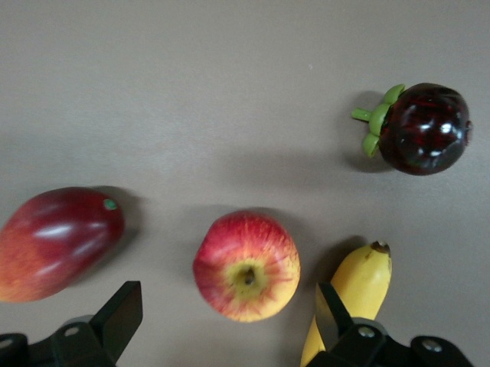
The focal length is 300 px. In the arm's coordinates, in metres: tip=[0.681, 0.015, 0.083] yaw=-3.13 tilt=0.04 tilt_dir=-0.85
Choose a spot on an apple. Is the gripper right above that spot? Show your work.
Apple: pixel (246, 264)
Where the gripper would land: (232, 282)
Gap right in the image ≈ 0.009 m
Gap up in the image ≈ 0.010 m
Image right, in the arm's axes = (cos(yaw), sin(yaw)) = (cos(-3.13), sin(-3.13)) = (-1.000, -0.012)
Image up, in the arm's axes = (-sin(yaw), cos(yaw)) = (0.012, -1.000)
Move = gap right × image right + gap up × image up = 0.009 × (-1.000, -0.012) + 0.010 × (0.012, -1.000) = (-0.009, -0.010) m
Goal = tip + move = (0.681, 0.015) + (-0.009, -0.010) = (0.672, 0.005) m
Length of the move = √((-0.009)² + (-0.010)²) = 0.013 m
Lined up (within 0.02 m)? 0.013 < 0.02, so yes
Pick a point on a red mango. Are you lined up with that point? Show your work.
Red mango: pixel (57, 241)
Where the gripper would land: (232, 282)
Gap right in the image ≈ -0.118 m
Gap up in the image ≈ 0.025 m
Image right, in the arm's axes = (cos(yaw), sin(yaw)) = (cos(-3.13), sin(-3.13)) = (-1.000, -0.012)
Image up, in the arm's axes = (-sin(yaw), cos(yaw)) = (0.012, -1.000)
Move = gap right × image right + gap up × image up = -0.118 × (-1.000, -0.012) + 0.025 × (0.012, -1.000) = (0.118, -0.024) m
Goal = tip + move = (0.681, 0.015) + (0.118, -0.024) = (0.799, -0.009) m
Length of the move = √(0.118² + (-0.024)²) = 0.120 m
Lined up (within 0.02 m)? 0.120 ≥ 0.02, so no
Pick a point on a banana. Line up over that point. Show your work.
Banana: pixel (354, 293)
Where the gripper would land: (232, 282)
Gap right in the image ≈ 0.086 m
Gap up in the image ≈ -0.021 m
Image right, in the arm's axes = (cos(yaw), sin(yaw)) = (cos(-3.13), sin(-3.13)) = (-1.000, -0.012)
Image up, in the arm's axes = (-sin(yaw), cos(yaw)) = (0.012, -1.000)
Move = gap right × image right + gap up × image up = 0.086 × (-1.000, -0.012) + (-0.021) × (0.012, -1.000) = (-0.086, 0.020) m
Goal = tip + move = (0.681, 0.015) + (-0.086, 0.020) = (0.595, 0.035) m
Length of the move = √((-0.086)² + 0.020²) = 0.088 m
Lined up before the move (within 0.02 m)? 0.088 ≥ 0.02, so no
